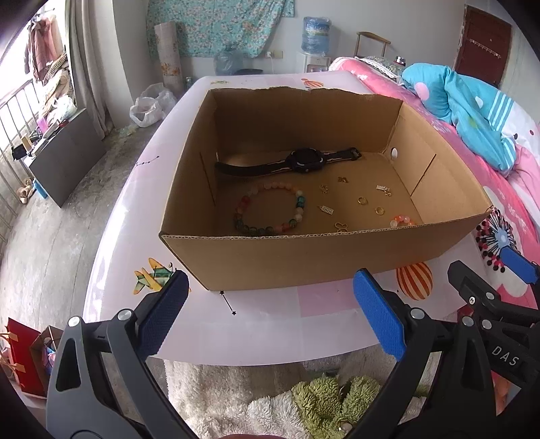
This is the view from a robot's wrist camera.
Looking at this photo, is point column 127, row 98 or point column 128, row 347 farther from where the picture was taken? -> point column 127, row 98
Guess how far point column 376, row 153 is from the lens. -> 12.8 inches
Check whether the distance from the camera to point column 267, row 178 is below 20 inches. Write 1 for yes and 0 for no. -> 1
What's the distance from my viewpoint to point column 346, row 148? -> 12.4 inches
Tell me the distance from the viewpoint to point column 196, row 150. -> 6.7 inches
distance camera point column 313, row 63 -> 57.5 inches
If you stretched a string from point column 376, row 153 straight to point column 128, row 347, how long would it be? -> 15.6 inches
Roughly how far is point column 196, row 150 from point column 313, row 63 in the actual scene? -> 73.8 inches
